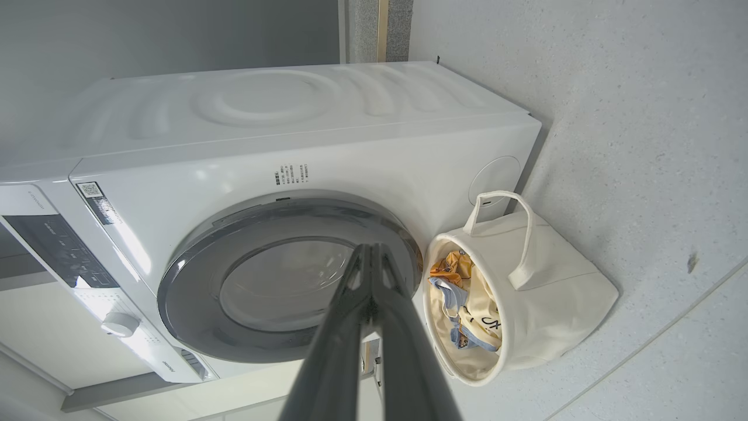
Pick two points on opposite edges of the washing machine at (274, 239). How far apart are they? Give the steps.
Real size ≈ 66.4 cm
Edge pixels: (262, 69), (284, 361)
Size in pixels = √((284 − 262)² + (361 − 69)²) = 293 px
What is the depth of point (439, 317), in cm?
67.1
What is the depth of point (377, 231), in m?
0.476
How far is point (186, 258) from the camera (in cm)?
41.8
